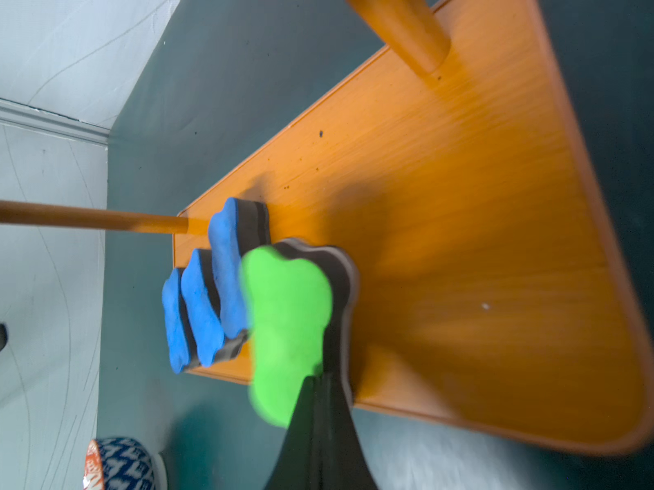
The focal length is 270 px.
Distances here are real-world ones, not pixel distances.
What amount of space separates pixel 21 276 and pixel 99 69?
0.377m

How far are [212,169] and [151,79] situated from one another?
280mm

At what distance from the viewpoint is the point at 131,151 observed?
44.3 centimetres

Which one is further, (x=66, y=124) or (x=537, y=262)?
(x=66, y=124)

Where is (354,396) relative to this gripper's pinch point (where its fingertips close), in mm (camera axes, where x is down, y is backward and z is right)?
(17, -36, 14)

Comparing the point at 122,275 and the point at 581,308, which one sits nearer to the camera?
the point at 581,308

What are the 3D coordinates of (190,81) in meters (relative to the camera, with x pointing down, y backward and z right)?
(-0.169, -0.292, -0.152)

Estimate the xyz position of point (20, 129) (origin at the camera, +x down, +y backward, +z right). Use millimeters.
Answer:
(-209, -490, -596)

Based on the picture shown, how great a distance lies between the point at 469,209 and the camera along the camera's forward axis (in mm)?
102

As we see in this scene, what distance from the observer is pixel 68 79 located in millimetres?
447

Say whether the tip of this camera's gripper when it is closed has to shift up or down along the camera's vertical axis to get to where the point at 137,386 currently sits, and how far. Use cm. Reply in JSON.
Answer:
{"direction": "down", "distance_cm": 12.5}

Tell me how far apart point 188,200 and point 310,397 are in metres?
0.254

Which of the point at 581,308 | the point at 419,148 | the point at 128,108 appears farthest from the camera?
the point at 128,108

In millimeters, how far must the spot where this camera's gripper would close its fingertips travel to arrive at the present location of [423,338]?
45

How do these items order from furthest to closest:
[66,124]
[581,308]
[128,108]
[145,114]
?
[66,124], [128,108], [145,114], [581,308]

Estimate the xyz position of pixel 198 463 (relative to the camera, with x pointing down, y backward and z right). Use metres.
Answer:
(0.173, -0.228, -0.110)

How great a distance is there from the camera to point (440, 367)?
107 mm

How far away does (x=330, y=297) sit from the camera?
0.297 feet

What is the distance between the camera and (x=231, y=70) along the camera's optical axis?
0.233 metres

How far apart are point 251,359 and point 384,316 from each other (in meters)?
0.107

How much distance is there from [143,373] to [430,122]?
407 millimetres

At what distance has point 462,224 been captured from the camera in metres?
0.103

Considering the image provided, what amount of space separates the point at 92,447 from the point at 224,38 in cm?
39.5

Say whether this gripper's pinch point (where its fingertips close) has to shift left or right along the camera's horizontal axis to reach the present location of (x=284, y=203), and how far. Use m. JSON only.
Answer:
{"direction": "left", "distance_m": 0.025}

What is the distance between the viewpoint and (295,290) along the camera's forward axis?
9.8 centimetres

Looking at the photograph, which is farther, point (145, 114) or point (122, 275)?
point (122, 275)

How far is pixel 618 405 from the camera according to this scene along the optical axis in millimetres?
77
